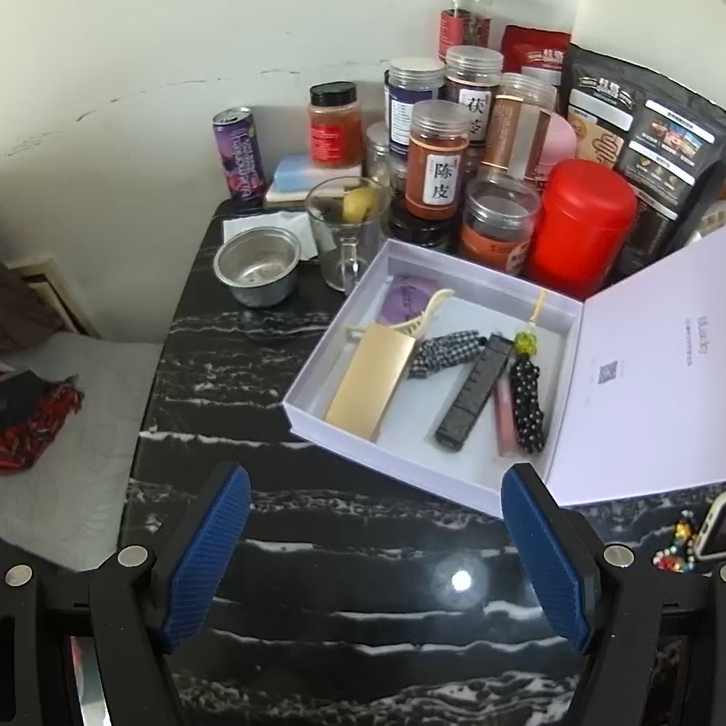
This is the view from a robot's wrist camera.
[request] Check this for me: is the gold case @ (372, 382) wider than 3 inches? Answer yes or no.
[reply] no
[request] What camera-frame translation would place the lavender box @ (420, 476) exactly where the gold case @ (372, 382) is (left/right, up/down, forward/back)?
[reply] 1.5 inches left; 2.9 inches up; 1.0 inches forward
